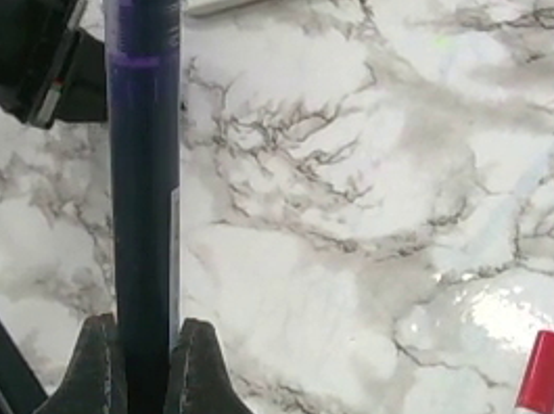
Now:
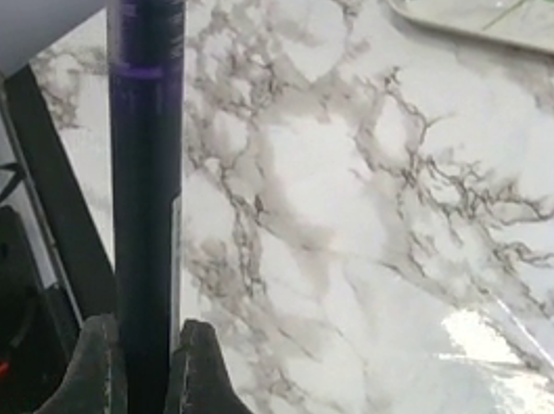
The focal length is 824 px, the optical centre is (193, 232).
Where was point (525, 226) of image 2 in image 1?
[318, 135]
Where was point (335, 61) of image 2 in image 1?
hidden
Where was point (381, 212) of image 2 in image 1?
[204, 180]
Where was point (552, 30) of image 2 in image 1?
out of view
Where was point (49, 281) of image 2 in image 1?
out of view
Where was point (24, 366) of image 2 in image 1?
out of view
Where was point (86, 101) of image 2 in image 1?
out of view
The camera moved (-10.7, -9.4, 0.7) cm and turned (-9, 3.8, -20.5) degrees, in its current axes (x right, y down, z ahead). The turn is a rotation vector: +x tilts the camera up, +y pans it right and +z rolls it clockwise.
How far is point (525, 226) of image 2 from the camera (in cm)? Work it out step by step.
Same point in image 1: (318, 135)
Lens distortion: small
With the camera's turn undone = (318, 135) rotated by (9, -3.8, 20.5) degrees = (316, 46)
Disparity in x = 316 - 525 = -209 px
Pixels from centre = 316 - 193 = 123 px
Depth = (focal length * move right - pixels from centre * move ahead) / disparity = (824 * (-10.7) - 123 * 0.7) / (-209) = (-8816.8 - 86.1) / (-209) = -8902.9 / (-209) = 42.6 cm
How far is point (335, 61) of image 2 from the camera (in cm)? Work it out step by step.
Same point in image 1: hidden, so can't triangulate
Depth ~ 54.3 cm
